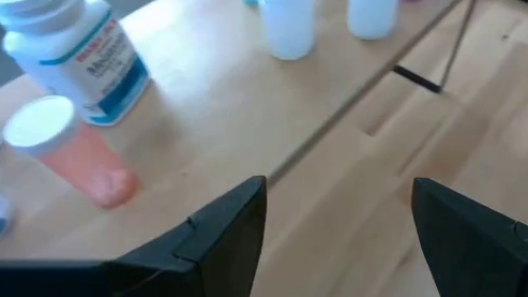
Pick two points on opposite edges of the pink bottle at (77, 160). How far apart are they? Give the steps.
Real span ≈ 6.3 cm
Edge pixels: (23, 106), (120, 203)
Span in the image = √((120 − 23)² + (203 − 106)²) = 137 px
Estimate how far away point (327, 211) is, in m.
0.330
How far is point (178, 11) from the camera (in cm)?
27.9
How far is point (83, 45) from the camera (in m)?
0.175
